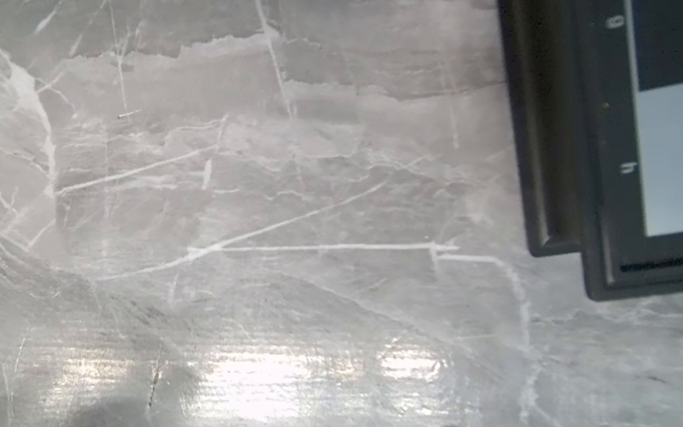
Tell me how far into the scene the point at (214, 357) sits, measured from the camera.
201 mm
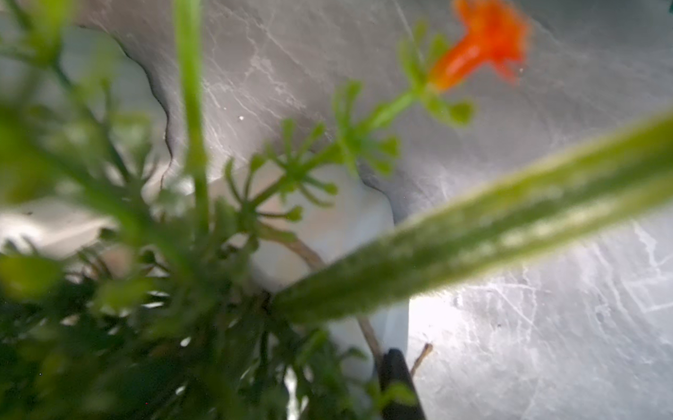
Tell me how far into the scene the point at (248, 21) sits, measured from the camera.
145 mm
